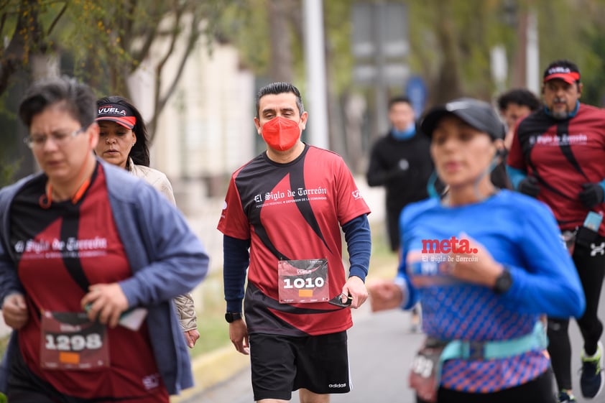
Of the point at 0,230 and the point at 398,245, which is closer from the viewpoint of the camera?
the point at 0,230

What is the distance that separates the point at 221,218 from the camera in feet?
36.1

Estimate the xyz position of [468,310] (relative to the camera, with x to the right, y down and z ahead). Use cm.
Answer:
(61, 40, 699)

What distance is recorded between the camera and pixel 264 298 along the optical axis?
10.6 meters

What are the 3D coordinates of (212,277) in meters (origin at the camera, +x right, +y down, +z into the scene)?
(-1.33, 1.12, 27.93)

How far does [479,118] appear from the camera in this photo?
6.88m

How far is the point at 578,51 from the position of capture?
47591 mm

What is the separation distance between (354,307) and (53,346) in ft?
10.1

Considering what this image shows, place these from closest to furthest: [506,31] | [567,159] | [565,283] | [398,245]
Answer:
[565,283] → [567,159] → [398,245] → [506,31]

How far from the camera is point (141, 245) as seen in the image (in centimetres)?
739

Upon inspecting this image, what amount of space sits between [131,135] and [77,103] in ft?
10.6

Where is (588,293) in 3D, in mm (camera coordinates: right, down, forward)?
(1934, 623, 12829)

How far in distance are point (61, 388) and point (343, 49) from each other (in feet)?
166

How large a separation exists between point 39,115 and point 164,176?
3488 millimetres

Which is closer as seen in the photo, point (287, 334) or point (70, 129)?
point (70, 129)

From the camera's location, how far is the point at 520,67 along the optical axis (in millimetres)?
51628

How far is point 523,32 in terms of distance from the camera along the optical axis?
1982 inches

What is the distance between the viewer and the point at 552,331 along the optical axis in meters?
12.6

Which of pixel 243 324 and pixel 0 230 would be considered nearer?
pixel 0 230

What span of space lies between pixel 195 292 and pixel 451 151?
1716cm

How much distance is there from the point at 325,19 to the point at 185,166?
74.4ft

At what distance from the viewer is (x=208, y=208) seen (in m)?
46.3

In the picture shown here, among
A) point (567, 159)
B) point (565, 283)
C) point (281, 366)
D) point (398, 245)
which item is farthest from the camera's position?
point (398, 245)
